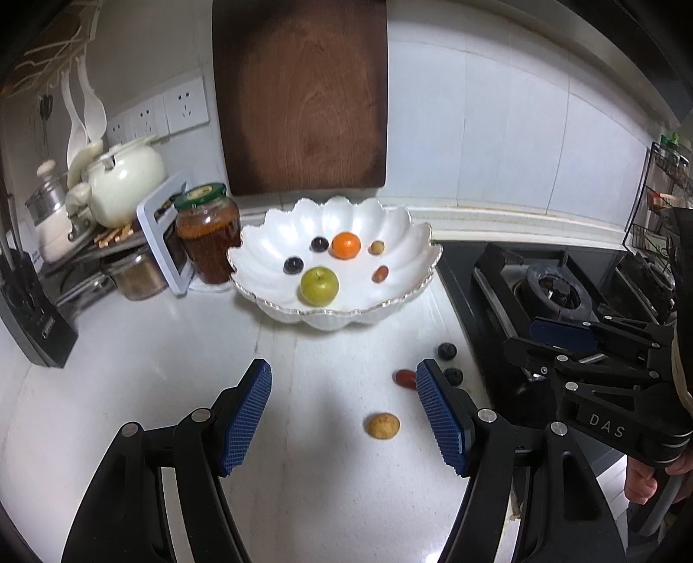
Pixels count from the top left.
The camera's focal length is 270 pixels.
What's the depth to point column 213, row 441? Approximately 2.6 in
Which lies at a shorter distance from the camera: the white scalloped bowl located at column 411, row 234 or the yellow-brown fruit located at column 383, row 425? The yellow-brown fruit
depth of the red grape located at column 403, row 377 Approximately 10.0 in
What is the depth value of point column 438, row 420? Approximately 3.3 in
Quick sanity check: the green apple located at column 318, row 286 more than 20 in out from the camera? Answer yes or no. No
